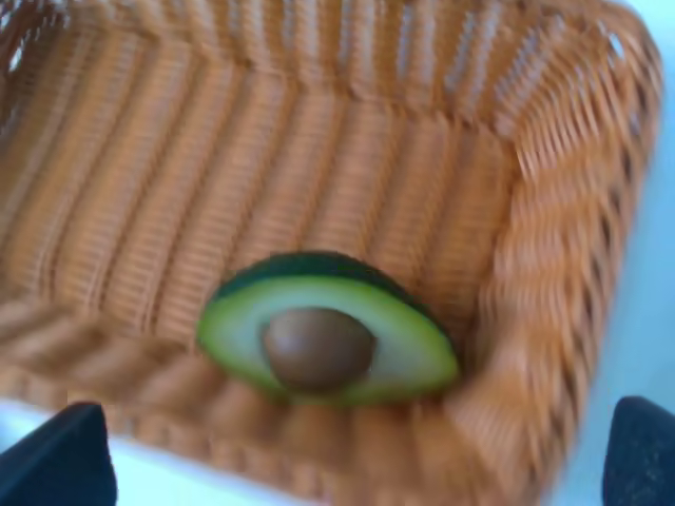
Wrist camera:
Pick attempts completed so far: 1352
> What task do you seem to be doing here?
I seem to be picking up a halved avocado from a basket or placing it there.
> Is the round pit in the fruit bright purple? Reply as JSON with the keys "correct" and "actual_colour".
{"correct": false, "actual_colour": "brown"}
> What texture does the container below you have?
Woven, ribbed wicker
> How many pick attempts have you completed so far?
1352 pick attempts
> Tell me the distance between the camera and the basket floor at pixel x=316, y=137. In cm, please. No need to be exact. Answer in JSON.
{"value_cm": 27}
